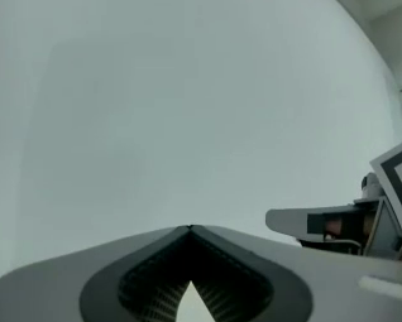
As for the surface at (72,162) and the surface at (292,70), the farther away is the surface at (292,70).
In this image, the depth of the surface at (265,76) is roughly 0.583 meters.
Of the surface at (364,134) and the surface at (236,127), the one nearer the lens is the surface at (236,127).
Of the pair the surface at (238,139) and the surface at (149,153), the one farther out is the surface at (238,139).
